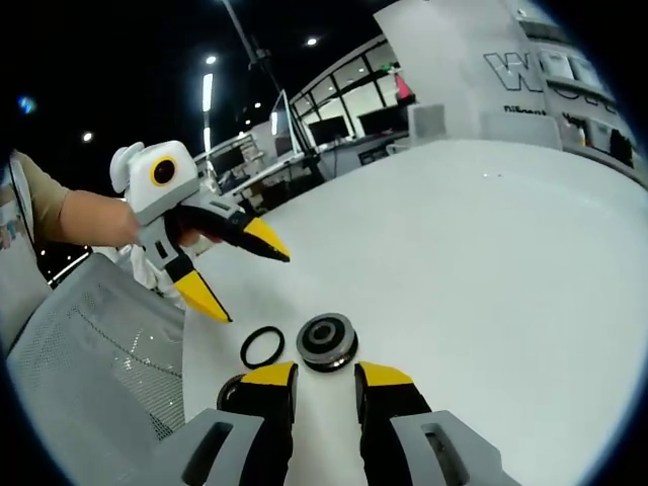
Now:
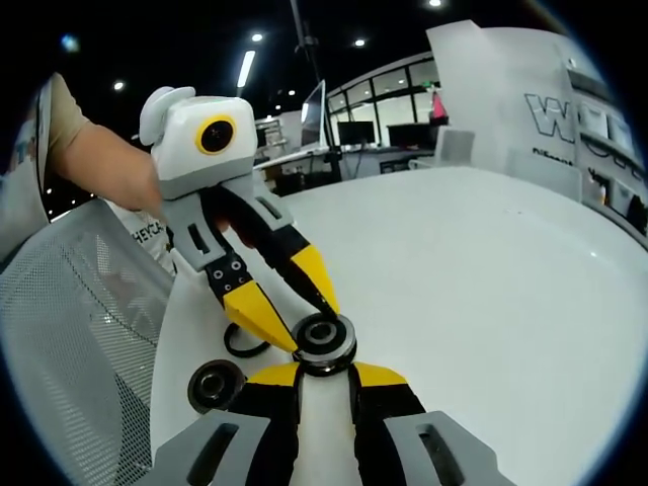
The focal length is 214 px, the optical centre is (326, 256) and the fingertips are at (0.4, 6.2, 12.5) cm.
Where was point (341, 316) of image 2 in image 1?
[339, 314]
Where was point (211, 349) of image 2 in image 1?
[230, 368]
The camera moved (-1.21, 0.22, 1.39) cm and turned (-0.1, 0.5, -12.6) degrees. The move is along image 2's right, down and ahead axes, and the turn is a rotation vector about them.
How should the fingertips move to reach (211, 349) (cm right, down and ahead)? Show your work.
Match in image 1: (230, 368)
Lens distortion: too large to triangulate
Depth ≈ 14.4 cm
Right of the camera ≈ -9.4 cm
Down from the camera ≈ 7.5 cm
From the fingertips = (right, down, depth) − fingertips = (-9.4, 7.5, 14.4) − (0.4, 6.2, 12.5) = (-9.8, 1.3, 1.9) cm
Between the fingers? no
